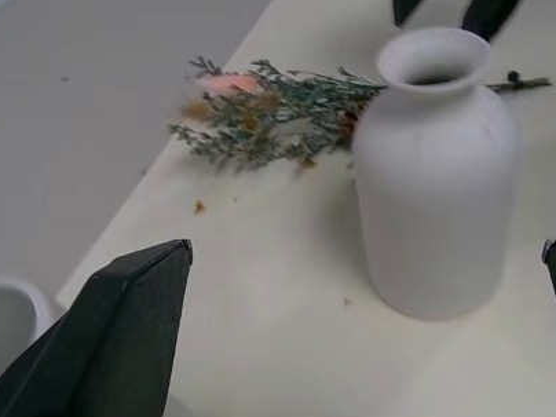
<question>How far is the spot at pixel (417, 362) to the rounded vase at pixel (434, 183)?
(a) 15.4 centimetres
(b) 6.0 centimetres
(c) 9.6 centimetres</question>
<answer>(c)</answer>
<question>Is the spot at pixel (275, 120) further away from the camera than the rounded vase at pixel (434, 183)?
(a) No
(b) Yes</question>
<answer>(b)</answer>
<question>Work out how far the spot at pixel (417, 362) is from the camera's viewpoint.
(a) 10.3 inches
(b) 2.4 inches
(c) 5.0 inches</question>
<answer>(a)</answer>
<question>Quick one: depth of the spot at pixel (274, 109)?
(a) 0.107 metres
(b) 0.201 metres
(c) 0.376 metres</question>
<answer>(c)</answer>
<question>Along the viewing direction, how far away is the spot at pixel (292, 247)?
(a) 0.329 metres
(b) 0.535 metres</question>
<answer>(a)</answer>
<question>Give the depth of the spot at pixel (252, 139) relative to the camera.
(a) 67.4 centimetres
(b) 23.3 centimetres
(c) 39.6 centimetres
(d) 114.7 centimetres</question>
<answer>(c)</answer>
